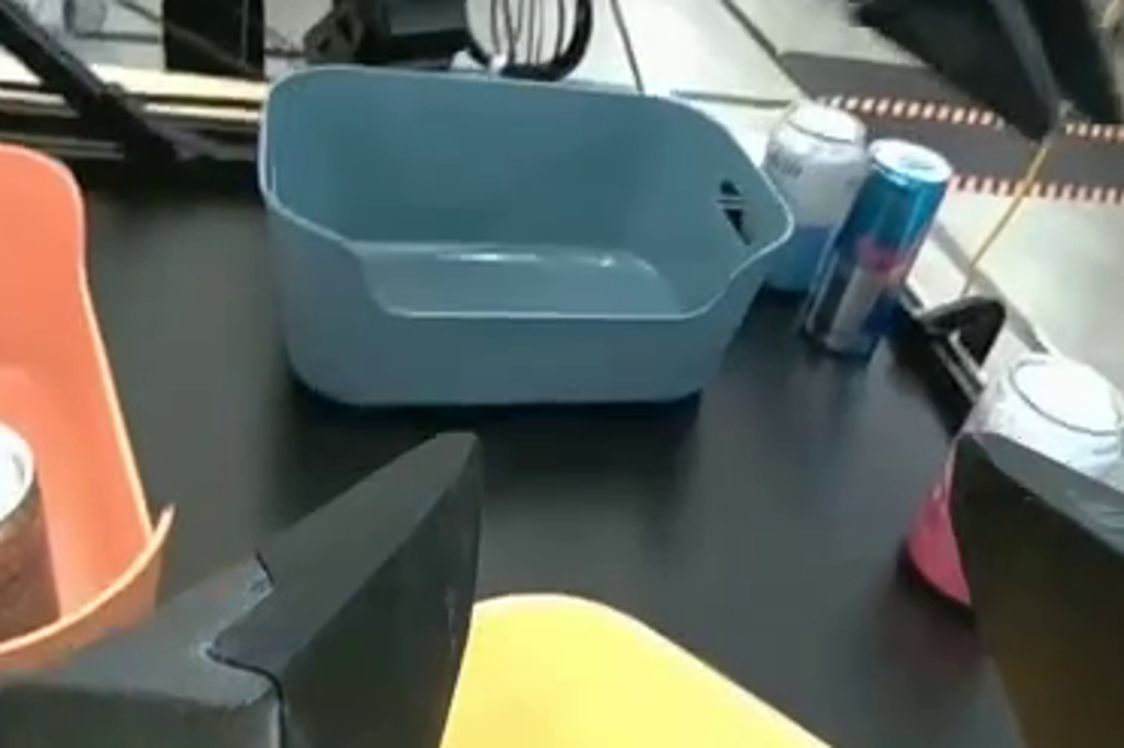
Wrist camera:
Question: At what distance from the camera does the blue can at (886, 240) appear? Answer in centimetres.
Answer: 61.5 centimetres.

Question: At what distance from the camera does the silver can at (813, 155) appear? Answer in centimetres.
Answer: 64.2 centimetres.

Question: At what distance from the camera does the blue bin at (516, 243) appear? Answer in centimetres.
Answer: 67.2 centimetres.

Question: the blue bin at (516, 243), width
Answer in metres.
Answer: 0.277 metres.

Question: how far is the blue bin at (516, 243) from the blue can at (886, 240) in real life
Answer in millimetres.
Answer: 243 millimetres.

